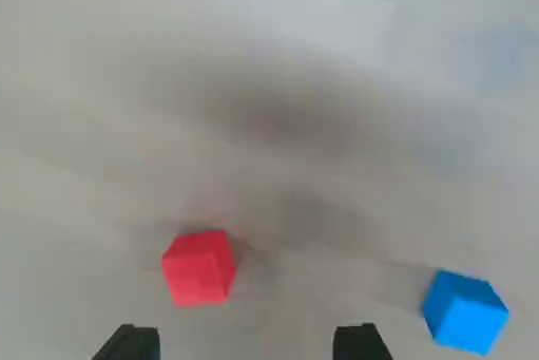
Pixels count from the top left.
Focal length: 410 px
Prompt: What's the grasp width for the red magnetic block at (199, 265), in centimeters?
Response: approximately 4.8 cm

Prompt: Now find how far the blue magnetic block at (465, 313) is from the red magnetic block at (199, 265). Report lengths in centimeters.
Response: approximately 16.5 cm

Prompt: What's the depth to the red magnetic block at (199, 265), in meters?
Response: approximately 0.251 m

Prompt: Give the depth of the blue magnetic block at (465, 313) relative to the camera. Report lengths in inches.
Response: approximately 9.7 in

